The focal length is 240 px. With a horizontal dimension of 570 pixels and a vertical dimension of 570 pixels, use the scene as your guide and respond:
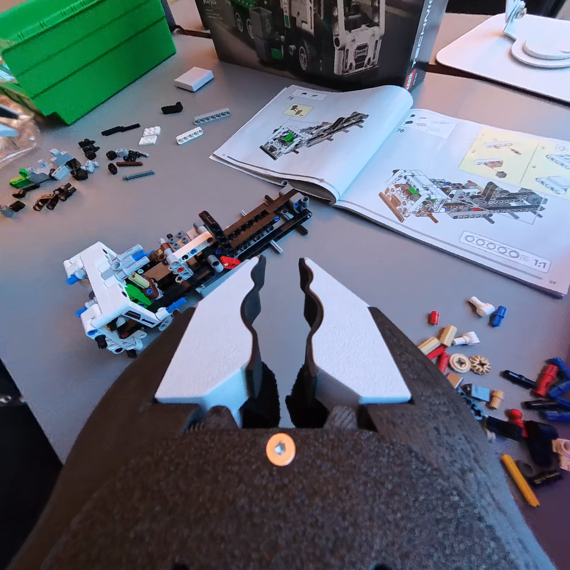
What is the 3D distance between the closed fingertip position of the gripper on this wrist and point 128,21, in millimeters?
563

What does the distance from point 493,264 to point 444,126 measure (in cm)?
18.2

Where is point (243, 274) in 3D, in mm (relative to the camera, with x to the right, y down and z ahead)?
(-20, -5, 115)

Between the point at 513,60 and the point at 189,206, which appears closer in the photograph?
the point at 189,206

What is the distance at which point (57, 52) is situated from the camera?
359 mm

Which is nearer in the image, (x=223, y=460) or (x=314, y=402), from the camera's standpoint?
(x=223, y=460)

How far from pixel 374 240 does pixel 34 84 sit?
1.769 feet

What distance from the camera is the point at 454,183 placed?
0.775 ft

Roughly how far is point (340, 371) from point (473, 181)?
0.27 meters

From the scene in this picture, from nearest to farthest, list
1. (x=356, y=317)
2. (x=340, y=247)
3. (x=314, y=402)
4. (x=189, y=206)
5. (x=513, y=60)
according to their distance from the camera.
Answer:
1. (x=356, y=317)
2. (x=314, y=402)
3. (x=340, y=247)
4. (x=189, y=206)
5. (x=513, y=60)

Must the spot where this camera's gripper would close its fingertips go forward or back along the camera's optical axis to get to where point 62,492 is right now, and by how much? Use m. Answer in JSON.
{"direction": "back", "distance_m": 0.105}

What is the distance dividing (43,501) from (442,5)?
570mm

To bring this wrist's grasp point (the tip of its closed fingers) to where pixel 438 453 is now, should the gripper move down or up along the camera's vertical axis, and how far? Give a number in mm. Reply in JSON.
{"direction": "down", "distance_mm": 52}

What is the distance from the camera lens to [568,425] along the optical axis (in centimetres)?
14.6

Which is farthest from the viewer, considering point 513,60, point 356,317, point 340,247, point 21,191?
point 21,191

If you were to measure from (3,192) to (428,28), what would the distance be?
1.944 ft

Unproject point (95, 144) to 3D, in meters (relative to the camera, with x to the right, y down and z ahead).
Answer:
(-0.297, -0.221, 0.375)

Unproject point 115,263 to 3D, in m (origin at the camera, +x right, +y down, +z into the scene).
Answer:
(-0.123, -0.016, 0.174)

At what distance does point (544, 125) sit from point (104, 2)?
62.8 cm

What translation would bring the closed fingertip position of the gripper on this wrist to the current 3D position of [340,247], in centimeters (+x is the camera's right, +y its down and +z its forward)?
(5.3, -2.0, 7.4)

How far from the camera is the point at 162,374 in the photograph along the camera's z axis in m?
0.07

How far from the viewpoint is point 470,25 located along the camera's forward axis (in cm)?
36.6

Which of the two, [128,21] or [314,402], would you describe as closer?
[314,402]

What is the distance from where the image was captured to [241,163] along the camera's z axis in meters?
0.30

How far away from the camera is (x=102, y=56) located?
1.313 feet

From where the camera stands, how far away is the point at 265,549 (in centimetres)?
3.8

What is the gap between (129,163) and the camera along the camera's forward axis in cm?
33.0
